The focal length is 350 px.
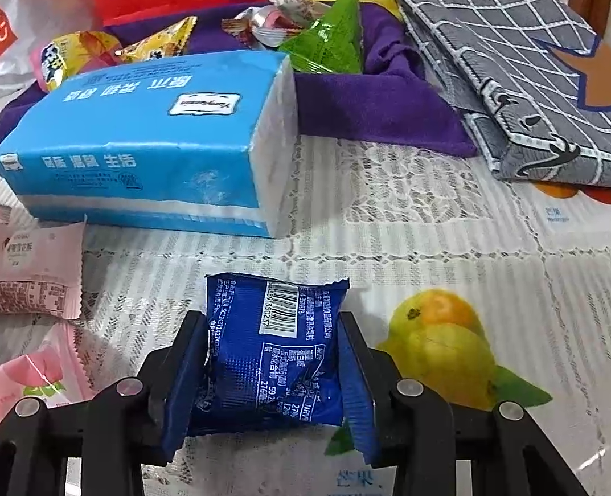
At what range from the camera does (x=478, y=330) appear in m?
0.126

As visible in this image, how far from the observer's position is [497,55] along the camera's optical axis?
0.731ft

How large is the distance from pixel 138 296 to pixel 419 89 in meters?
0.183

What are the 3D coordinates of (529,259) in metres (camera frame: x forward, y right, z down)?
(0.145, 0.109, 0.007)

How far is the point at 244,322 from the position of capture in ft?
0.367

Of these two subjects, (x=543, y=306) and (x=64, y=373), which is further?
(x=543, y=306)

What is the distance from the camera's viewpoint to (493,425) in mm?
67

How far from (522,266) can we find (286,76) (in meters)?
0.144

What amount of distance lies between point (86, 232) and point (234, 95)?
0.111m

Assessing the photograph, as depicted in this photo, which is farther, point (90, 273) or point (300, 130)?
point (300, 130)

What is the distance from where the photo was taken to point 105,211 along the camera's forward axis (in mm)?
154

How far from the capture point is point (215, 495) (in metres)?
0.089

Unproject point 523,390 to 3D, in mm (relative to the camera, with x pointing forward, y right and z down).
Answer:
(108, 84, 55)

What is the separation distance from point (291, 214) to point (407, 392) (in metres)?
0.108

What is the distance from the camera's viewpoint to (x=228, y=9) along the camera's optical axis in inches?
12.38

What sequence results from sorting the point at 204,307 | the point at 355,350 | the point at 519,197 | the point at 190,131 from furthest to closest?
the point at 519,197, the point at 204,307, the point at 190,131, the point at 355,350

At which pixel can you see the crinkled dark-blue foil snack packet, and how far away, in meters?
(270,351), 0.106 meters

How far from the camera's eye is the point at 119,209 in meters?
0.152
